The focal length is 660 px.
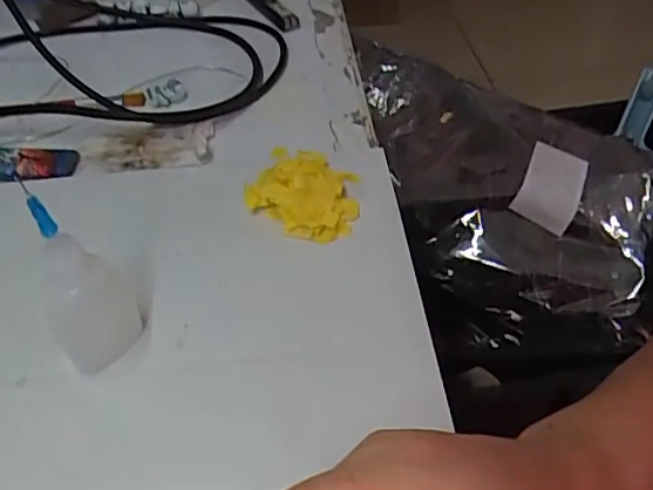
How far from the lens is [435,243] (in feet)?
1.939

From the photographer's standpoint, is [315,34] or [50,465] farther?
[315,34]

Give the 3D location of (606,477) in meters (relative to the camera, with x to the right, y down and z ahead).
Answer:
(0.085, 0.070, 0.202)

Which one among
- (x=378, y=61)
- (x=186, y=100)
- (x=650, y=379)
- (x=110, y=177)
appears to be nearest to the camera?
(x=650, y=379)

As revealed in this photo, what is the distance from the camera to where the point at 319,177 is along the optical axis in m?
0.328

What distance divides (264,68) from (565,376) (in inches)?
12.83

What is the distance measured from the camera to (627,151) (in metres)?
0.662

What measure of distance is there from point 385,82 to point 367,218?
322 mm

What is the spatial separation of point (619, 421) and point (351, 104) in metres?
0.251

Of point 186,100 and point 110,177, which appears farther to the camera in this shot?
point 186,100

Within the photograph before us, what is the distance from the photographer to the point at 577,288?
0.567 metres

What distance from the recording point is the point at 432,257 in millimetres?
591

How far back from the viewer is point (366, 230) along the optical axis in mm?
336

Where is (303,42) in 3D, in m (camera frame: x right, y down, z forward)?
(-0.016, -0.141, 0.458)

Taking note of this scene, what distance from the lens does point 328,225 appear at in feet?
1.079

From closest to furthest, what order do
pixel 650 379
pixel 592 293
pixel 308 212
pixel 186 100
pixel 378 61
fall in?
pixel 650 379 < pixel 308 212 < pixel 186 100 < pixel 592 293 < pixel 378 61

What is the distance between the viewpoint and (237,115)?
0.400 meters

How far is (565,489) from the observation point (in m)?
0.191

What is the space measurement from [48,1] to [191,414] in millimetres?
344

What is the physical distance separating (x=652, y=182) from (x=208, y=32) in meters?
0.429

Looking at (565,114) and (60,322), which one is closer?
(60,322)

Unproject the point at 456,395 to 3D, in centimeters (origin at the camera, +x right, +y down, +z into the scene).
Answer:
(10.1, 11.7, 51.3)

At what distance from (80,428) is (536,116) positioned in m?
0.531
